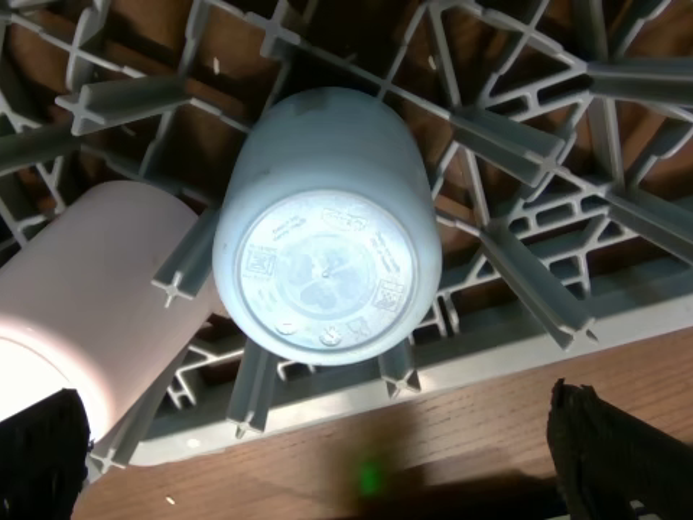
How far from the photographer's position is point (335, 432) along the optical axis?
27.6 cm

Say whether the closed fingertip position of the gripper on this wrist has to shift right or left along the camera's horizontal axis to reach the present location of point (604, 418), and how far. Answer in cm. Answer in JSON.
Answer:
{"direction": "right", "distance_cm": 5.0}

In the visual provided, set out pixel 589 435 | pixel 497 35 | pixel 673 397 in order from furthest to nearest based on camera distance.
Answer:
pixel 673 397
pixel 497 35
pixel 589 435

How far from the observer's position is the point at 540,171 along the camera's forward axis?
0.12 m

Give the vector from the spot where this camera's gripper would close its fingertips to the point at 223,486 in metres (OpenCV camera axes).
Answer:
(-0.070, 0.109, 0.197)

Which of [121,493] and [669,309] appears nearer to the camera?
[669,309]

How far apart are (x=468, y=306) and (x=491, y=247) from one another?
0.163 ft

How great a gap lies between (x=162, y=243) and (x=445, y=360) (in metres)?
0.14

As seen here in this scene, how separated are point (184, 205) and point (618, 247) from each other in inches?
7.69

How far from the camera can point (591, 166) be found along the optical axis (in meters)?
0.21

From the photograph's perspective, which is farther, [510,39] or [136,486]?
[136,486]

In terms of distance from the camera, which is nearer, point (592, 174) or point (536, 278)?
point (536, 278)

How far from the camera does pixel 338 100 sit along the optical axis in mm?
153

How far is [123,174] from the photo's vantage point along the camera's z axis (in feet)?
0.61

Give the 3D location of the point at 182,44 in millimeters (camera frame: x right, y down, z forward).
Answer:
(-68, -90, 189)

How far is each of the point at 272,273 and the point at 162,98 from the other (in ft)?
0.28

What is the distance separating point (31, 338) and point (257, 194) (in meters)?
0.07

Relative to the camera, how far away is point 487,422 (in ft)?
0.90

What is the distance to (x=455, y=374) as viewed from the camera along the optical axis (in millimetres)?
222

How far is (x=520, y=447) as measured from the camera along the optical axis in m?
0.28

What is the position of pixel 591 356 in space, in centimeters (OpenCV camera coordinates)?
(12.9, 5.1, 25.8)

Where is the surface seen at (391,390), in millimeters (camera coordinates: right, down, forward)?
(14, 40, 146)

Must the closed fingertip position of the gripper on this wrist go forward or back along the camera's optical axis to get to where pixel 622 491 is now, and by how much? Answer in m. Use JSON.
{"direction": "back", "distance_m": 0.022}

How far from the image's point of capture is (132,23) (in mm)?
185

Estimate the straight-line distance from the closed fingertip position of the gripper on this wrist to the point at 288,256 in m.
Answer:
0.04

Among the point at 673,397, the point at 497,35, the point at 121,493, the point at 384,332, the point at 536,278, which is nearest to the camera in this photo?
the point at 384,332

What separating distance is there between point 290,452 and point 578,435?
8.95 inches
